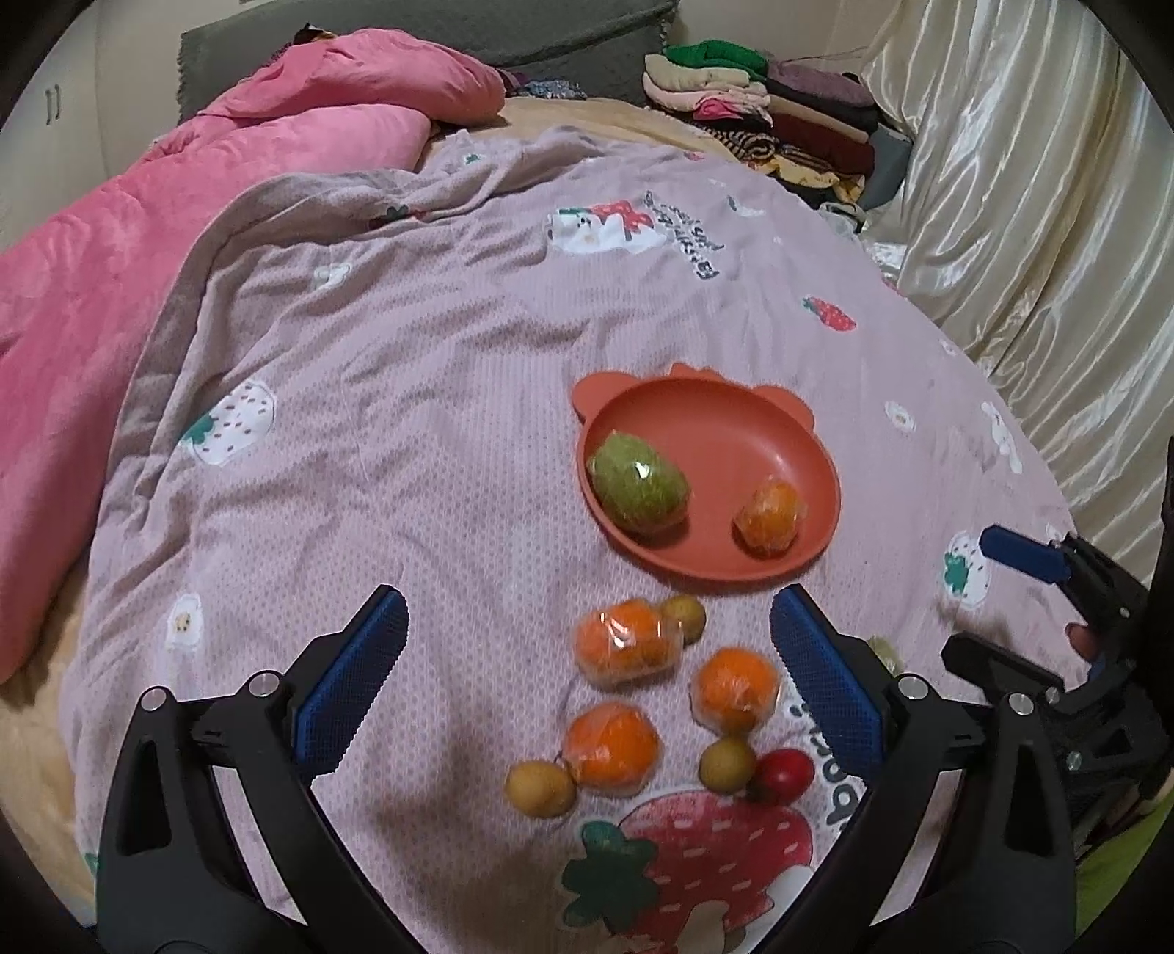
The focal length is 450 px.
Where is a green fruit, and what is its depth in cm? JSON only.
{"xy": [642, 488], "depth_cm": 21.3}
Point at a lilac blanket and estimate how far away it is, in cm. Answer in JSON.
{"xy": [348, 409], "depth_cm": 23.5}
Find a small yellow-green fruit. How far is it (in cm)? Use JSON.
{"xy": [540, 789], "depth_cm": 13.8}
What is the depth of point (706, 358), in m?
0.313
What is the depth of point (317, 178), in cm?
28.0
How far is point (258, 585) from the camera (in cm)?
16.9
